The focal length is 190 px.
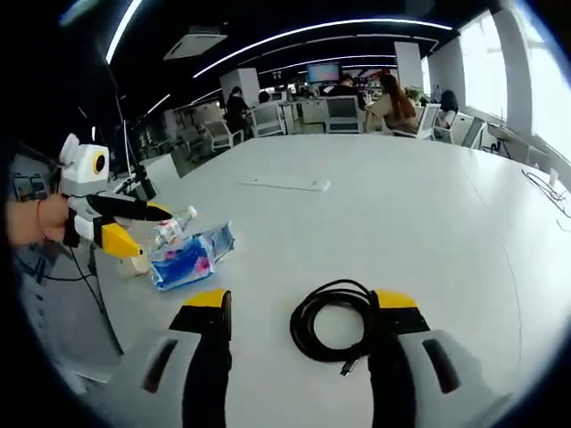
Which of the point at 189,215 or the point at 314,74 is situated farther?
the point at 314,74

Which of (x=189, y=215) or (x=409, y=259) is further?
(x=189, y=215)

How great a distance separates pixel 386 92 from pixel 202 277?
2139 mm

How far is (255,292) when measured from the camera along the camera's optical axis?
0.851ft

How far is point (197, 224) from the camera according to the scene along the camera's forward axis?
44.1 cm

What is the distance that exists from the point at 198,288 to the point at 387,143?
0.864 m

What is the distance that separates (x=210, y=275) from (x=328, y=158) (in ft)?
1.789

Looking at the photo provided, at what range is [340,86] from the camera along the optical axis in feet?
7.041

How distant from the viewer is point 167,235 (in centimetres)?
37.0

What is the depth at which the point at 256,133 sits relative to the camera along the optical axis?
2950mm

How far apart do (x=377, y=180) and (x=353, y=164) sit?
0.132 metres

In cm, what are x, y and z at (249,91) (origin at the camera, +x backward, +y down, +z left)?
(-505.7, -371.1, 146.5)

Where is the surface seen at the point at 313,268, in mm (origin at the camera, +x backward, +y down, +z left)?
(-282, 95, -28)

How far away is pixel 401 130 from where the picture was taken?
161.0 centimetres

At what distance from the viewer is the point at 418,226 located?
12.07 inches

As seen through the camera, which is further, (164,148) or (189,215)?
(164,148)

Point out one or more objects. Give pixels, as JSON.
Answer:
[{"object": "cable", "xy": [335, 322]}]

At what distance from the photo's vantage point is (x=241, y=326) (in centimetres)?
21.2
